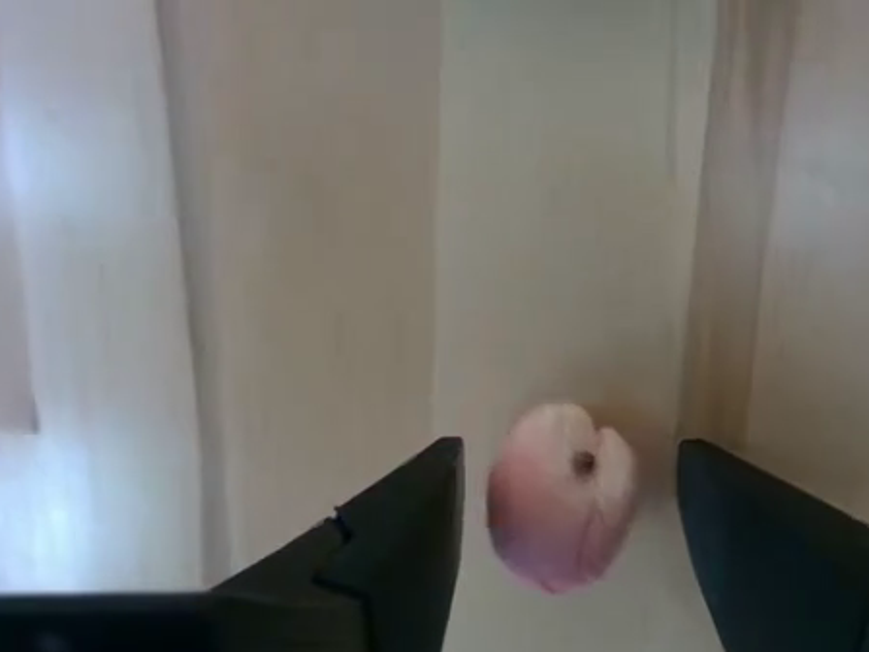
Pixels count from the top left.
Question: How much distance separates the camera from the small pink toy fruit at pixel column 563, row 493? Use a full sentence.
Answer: The small pink toy fruit at pixel column 563, row 493 is at a depth of 9.8 cm.

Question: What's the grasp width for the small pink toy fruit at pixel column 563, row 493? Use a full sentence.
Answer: The width across the small pink toy fruit at pixel column 563, row 493 works out to 2.4 cm.

